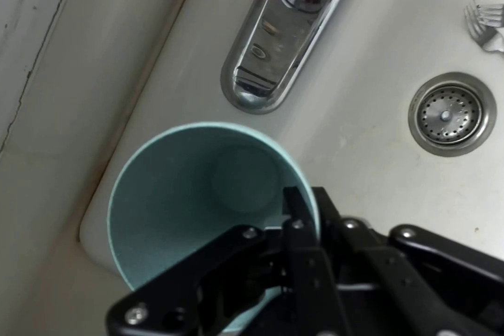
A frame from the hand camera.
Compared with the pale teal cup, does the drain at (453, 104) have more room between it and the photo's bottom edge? yes
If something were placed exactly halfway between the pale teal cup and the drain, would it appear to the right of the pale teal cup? yes
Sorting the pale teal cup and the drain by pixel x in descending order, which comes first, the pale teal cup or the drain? the drain
